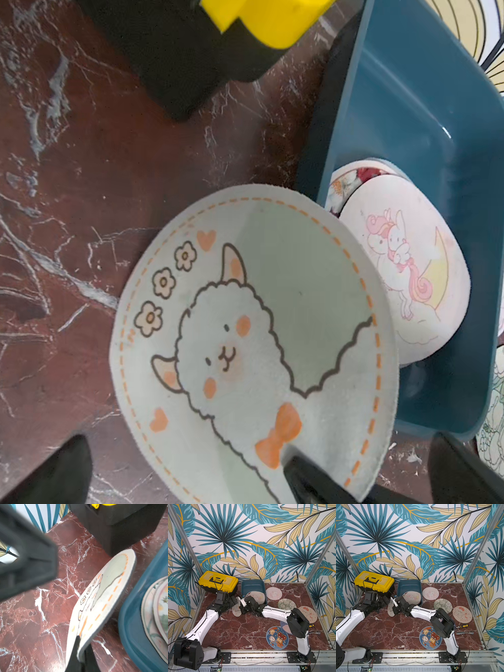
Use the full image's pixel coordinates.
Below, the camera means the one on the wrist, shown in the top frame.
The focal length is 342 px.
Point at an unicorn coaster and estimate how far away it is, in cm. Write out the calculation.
Position in the image: (407, 266)
Edge pixels: (376, 177), (445, 342)
Size in the image = sqrt((445 - 376)^2 + (342 - 177)^2) = 179 px
True size ≈ 17.8 cm
Depth = focal length * true size / size in the image = 342 * 17.8 / 179 = 34.0 cm
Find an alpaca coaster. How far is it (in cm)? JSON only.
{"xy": [248, 329], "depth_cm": 17.8}
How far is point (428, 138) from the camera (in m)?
0.421
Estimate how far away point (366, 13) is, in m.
0.273
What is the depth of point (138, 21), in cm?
19.6
